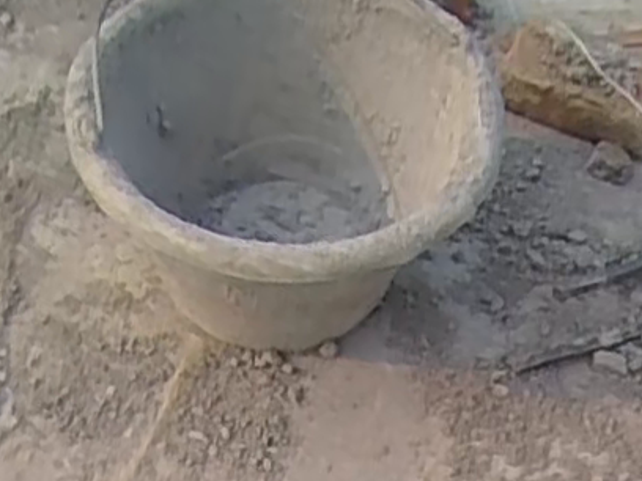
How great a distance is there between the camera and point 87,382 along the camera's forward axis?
25.38 inches

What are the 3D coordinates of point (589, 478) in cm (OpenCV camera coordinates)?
(16.3, 14.5, 60.7)

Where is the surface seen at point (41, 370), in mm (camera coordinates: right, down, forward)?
(-183, 85, 649)

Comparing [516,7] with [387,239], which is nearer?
[387,239]

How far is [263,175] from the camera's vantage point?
762 mm

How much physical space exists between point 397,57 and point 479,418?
0.828ft

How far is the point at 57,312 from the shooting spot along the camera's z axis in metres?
0.684

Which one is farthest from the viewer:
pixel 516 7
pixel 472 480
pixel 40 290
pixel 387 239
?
pixel 516 7

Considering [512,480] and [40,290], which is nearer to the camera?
[512,480]

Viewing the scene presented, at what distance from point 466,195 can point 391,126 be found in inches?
7.08

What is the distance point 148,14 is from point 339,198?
195mm

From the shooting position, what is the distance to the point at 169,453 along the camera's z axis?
609 millimetres

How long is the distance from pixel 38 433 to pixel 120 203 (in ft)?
0.563

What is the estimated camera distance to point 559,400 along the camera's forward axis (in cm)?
64.4

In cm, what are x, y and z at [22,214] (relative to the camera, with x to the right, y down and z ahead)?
(-22.3, -1.9, 74.6)

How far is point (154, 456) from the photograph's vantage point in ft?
1.989

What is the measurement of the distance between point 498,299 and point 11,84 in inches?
18.31

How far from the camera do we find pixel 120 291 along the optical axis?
2.296ft

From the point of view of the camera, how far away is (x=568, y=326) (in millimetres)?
670

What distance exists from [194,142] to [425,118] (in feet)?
0.578

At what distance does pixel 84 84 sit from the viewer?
597mm

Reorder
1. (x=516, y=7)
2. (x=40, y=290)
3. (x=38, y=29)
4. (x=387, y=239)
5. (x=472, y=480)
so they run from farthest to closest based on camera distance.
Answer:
(x=516, y=7), (x=38, y=29), (x=40, y=290), (x=472, y=480), (x=387, y=239)

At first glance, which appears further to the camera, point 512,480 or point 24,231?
point 24,231
